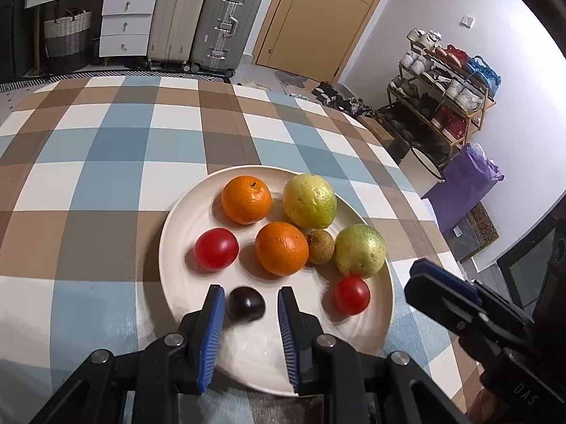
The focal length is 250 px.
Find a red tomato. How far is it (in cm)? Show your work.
Pixel: (217, 246)
Edges: (195, 259), (236, 239)
Size in the image = √((236 - 195)² + (259 - 239)²) = 46 px
True size ≈ 3.7 cm
Distance from the camera = focal length × true size / size in the image = 250 × 3.7 / 46 = 20.1 cm
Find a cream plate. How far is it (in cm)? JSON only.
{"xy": [250, 350], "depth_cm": 17.9}
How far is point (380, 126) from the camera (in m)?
1.587
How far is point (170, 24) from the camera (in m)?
1.202
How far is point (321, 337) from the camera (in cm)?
7.8
